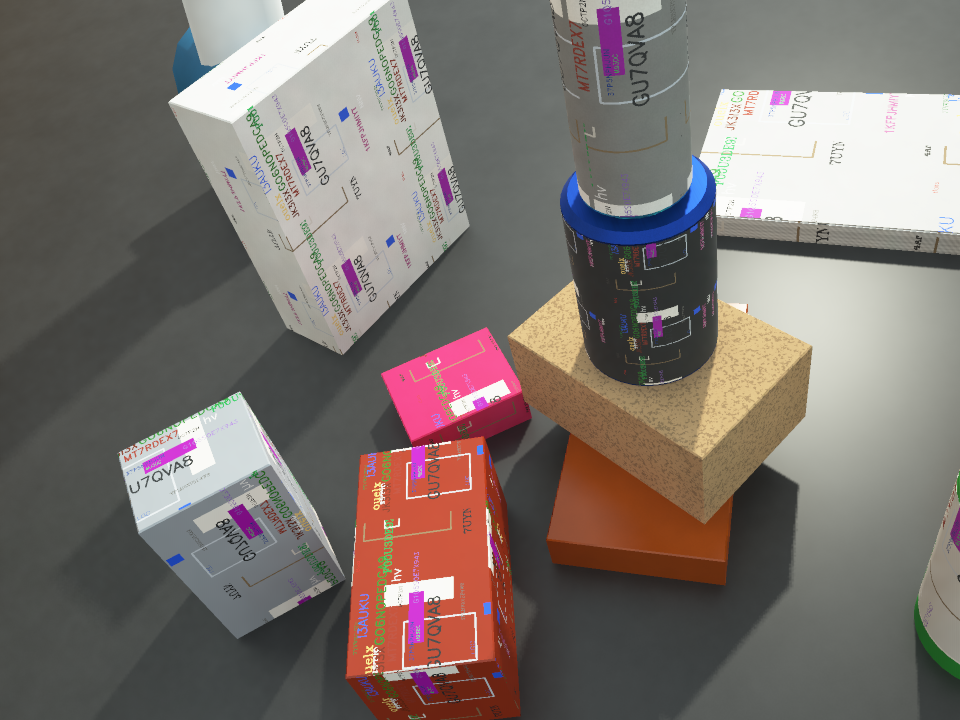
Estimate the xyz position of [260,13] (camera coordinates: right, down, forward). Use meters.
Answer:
(-0.175, -0.277, 0.720)

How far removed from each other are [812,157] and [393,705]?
1.659 ft

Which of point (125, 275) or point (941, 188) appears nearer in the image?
point (941, 188)

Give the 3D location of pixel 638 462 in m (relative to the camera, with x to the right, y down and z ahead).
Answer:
(0.090, 0.058, 0.511)

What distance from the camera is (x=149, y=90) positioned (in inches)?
40.56

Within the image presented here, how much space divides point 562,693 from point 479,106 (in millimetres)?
576

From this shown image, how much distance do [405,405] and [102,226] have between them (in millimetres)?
442

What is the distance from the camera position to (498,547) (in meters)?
0.498

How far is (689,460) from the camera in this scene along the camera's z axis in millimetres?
463

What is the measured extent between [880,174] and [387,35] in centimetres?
37.2

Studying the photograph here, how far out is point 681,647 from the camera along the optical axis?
48.5cm

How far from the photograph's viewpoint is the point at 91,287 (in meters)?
0.806

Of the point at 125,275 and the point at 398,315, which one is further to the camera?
the point at 125,275

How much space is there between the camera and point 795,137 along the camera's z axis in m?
0.714

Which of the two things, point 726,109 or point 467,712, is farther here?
point 726,109

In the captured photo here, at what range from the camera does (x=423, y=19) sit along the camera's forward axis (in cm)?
100.9

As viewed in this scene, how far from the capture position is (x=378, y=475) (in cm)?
50.9
